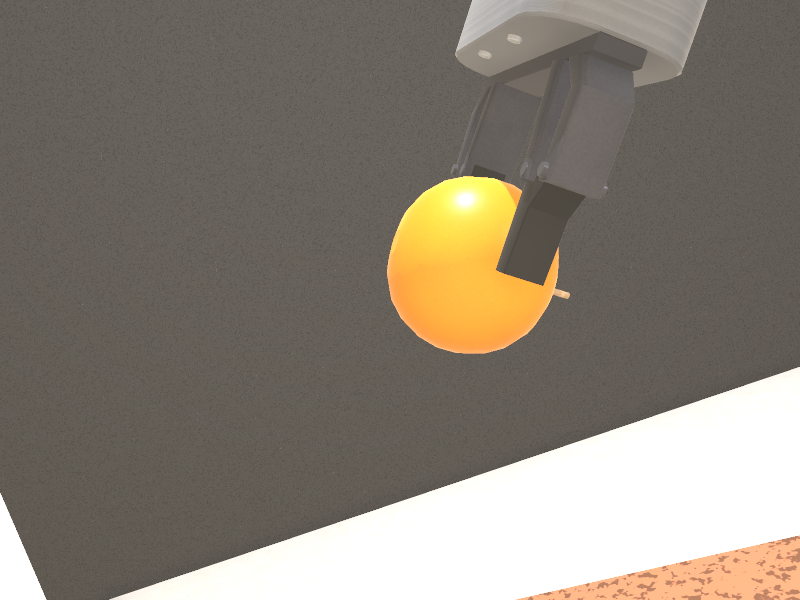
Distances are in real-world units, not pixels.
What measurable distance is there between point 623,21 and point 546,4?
2.2 centimetres

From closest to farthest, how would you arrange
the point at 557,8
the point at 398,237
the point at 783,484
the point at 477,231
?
1. the point at 557,8
2. the point at 477,231
3. the point at 398,237
4. the point at 783,484

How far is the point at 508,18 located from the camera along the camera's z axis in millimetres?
234

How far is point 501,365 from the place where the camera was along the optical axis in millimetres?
2562

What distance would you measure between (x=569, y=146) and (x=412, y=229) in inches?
2.51

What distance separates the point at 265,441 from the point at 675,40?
2.425 meters

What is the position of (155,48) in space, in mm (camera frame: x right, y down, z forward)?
(-750, -771, 2301)

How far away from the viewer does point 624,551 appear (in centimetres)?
191.8

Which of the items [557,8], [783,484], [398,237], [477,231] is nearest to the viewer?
[557,8]

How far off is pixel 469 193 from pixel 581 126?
5.0 cm

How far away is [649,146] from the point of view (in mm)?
2499

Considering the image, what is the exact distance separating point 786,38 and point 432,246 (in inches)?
106.88

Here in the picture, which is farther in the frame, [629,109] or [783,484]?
[783,484]

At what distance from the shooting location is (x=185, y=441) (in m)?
2.492

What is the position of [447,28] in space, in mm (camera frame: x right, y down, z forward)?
(151, -860, 2378)

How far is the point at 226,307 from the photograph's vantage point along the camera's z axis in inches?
96.05

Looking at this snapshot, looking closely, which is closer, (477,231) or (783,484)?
(477,231)

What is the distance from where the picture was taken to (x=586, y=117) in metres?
0.214

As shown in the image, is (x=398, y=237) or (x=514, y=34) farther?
(x=398, y=237)

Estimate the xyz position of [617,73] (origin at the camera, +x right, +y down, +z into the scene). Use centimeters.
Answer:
(6.3, -6.6, 21.9)

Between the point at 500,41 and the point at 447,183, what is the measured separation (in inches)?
2.03

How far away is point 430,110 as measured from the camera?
2410mm

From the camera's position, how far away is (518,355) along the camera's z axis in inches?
100.87
